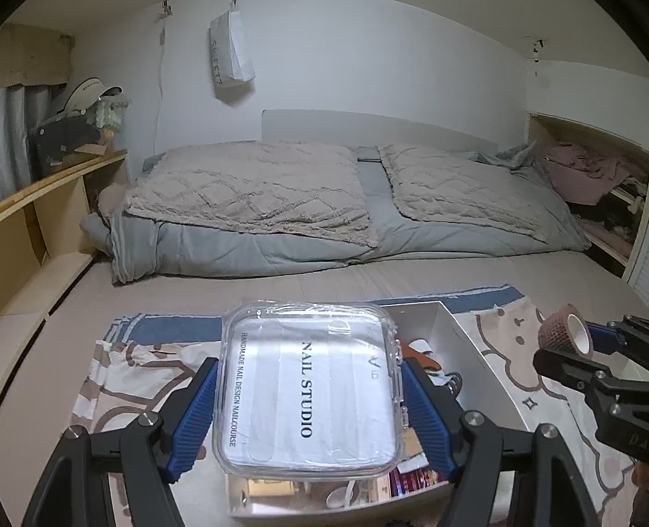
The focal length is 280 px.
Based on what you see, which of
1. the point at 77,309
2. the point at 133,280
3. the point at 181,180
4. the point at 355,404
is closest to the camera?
the point at 355,404

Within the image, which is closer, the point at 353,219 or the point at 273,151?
the point at 353,219

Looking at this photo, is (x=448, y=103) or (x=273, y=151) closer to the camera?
(x=273, y=151)

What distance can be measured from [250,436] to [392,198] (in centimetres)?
91.2

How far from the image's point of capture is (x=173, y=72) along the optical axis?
782 millimetres

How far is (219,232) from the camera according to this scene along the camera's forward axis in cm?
67.6

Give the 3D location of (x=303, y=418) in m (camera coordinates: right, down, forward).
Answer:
(-0.007, 0.058, 0.095)

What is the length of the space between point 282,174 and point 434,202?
0.485m

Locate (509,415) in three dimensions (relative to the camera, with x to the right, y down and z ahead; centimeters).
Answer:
(22.0, 16.8, 23.9)

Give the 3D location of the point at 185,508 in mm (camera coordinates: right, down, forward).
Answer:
(-158, 282, 202)

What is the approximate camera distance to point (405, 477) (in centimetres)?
24.1

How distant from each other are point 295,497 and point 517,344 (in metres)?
0.521

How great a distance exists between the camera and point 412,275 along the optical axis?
741 mm

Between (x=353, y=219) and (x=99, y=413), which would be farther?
(x=353, y=219)

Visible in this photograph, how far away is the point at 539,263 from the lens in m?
0.835

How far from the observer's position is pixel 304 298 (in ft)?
2.076

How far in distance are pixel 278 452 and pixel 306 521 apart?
17.2 cm

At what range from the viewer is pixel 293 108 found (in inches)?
38.22

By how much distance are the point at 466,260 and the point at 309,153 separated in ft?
2.055

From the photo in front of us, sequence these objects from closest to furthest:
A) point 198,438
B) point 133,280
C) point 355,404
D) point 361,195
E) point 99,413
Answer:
point 198,438
point 355,404
point 99,413
point 133,280
point 361,195

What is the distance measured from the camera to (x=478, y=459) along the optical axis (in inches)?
2.06

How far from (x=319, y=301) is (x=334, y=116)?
2.528ft

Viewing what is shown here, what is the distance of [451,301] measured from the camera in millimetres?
614
